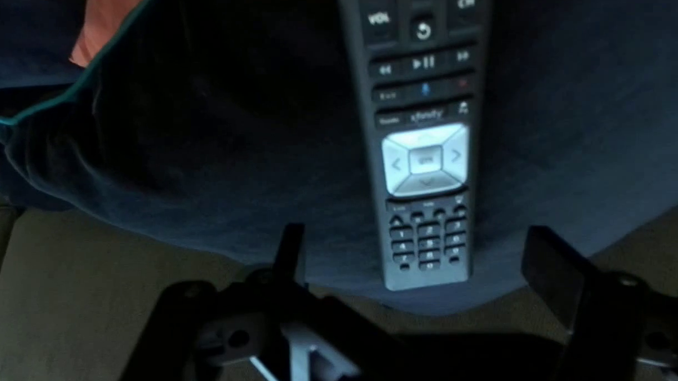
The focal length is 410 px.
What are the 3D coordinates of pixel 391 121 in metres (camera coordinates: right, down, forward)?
(0.020, -0.026, 0.154)

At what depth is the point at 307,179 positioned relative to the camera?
193mm

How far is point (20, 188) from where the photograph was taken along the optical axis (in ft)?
1.645

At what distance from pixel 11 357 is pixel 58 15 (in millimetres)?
545

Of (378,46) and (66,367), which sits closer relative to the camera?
(378,46)

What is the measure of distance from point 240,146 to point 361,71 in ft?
0.237

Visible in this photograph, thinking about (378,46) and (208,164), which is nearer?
(378,46)

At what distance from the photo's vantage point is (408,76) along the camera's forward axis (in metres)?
0.143

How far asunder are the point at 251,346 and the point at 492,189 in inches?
5.37

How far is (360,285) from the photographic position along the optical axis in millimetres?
275

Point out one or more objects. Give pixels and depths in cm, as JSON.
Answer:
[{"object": "remote", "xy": [426, 239], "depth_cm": 19.8}, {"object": "pillow", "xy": [227, 160], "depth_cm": 19.2}]

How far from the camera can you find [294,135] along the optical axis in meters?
0.180

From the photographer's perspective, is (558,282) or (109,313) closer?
(558,282)

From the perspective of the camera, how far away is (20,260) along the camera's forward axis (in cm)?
68.0

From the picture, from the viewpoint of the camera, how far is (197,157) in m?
0.194

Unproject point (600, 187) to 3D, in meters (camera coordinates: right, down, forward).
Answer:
(0.138, -0.002, 0.216)

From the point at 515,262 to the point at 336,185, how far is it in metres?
0.143

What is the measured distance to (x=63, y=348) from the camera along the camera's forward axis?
593mm
